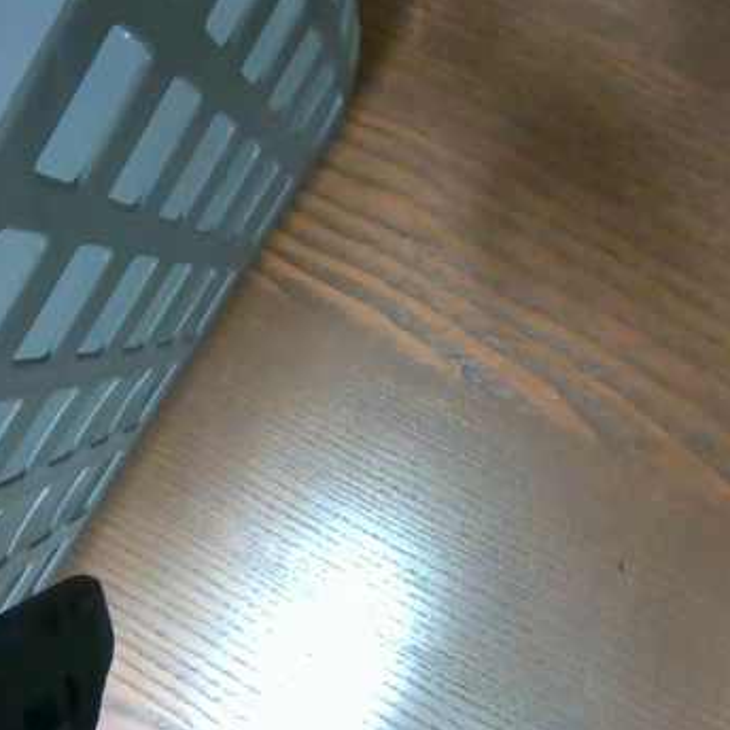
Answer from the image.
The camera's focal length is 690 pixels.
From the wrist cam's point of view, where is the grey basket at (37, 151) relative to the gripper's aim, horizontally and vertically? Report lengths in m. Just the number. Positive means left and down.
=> [+0.065, -0.056]
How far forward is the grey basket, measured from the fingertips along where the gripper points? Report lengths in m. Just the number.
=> 0.046
